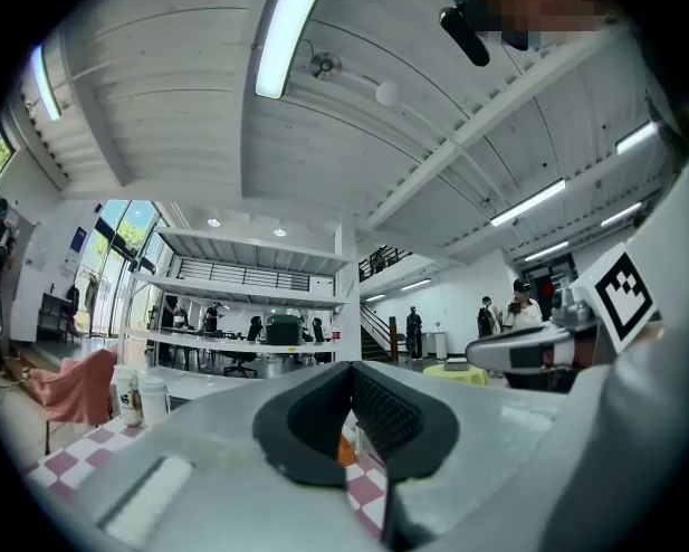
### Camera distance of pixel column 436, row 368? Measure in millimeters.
Looks like 1480mm.

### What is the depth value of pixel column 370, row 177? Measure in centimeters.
181.7cm or so.

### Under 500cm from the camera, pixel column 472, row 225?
Yes.

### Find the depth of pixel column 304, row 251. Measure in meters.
Depth: 1.468m.

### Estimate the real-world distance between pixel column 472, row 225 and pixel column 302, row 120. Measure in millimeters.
Around 3063mm.

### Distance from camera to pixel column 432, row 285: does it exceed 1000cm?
No.

